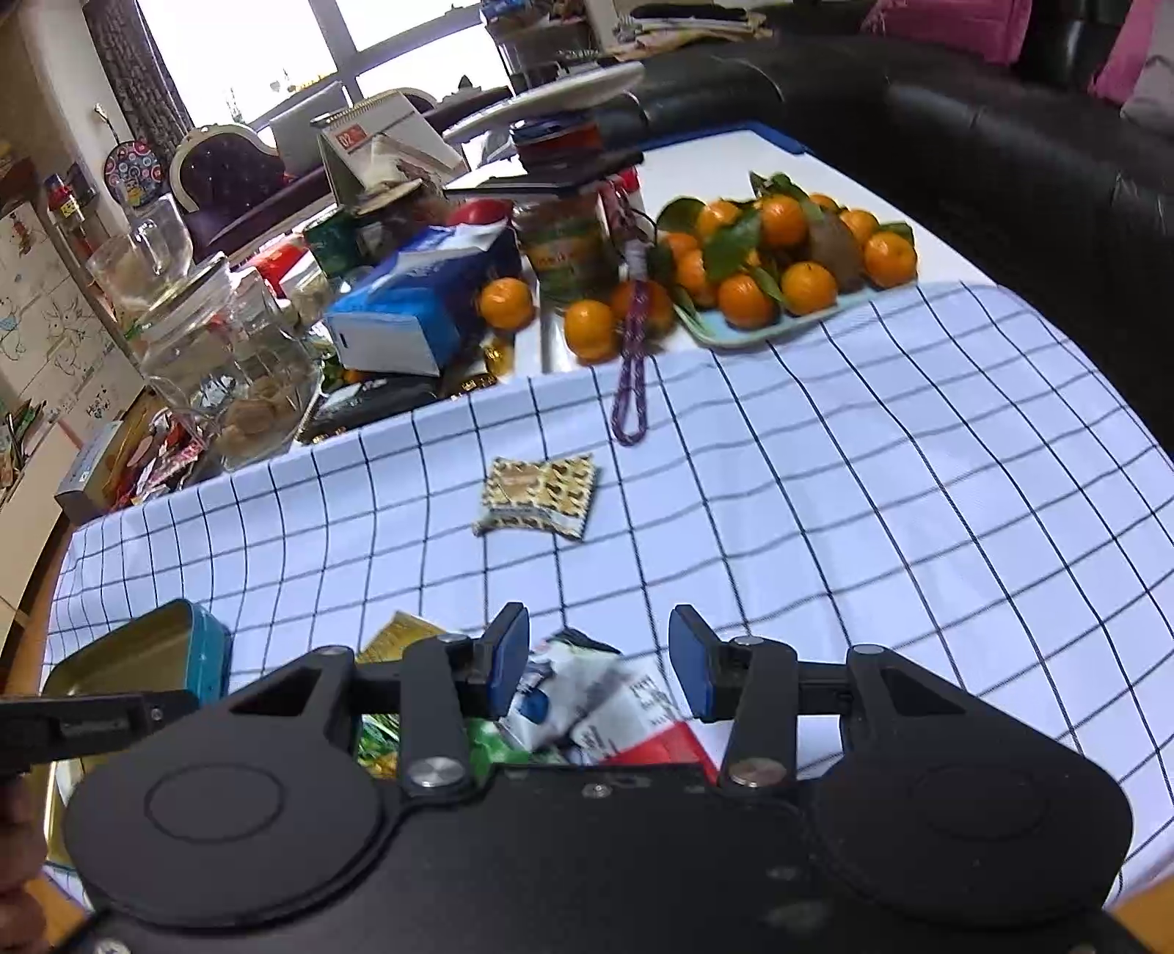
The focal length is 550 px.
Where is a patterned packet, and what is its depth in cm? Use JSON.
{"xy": [539, 495], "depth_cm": 29.5}
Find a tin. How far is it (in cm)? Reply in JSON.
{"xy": [191, 646], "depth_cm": 26.8}
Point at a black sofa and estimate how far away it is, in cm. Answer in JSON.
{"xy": [990, 132], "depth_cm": 51.2}
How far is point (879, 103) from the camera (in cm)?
72.9
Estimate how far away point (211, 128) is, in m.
1.746
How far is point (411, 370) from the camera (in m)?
0.400
